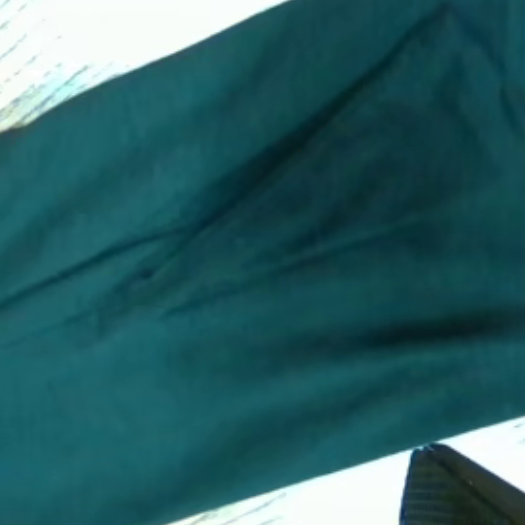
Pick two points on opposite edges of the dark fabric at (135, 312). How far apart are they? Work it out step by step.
Real size: about 21.0 cm
Edge pixels: (61, 105), (205, 508)
Apparent size = sqrt((205 - 61)^2 + (508 - 105)^2) = 428 px
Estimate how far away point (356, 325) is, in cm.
26.9
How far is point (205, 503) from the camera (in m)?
0.316
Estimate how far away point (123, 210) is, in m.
0.274
